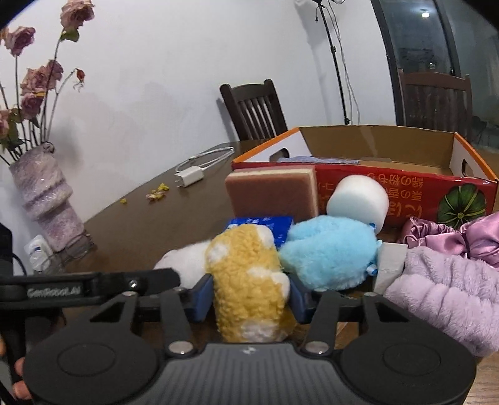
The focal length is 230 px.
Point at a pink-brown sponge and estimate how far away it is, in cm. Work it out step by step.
Position in the image: (259, 192)
Opposite edges: (229, 197), (317, 192)
Size in the image = sqrt((317 - 229)^2 + (197 - 192)^2) = 88 px
Real size: about 9.9 cm
Depth = focal length * real size / size in the image = 230 * 9.9 / 88 = 25.9 cm
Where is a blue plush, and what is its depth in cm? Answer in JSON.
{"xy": [330, 252], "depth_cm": 16.7}
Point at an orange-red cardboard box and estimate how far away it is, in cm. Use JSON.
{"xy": [432, 174], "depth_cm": 16.6}
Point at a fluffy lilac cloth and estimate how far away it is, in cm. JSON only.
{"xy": [428, 294], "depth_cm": 10.4}
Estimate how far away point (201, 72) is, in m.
0.75
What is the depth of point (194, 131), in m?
0.79
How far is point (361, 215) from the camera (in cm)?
19.3
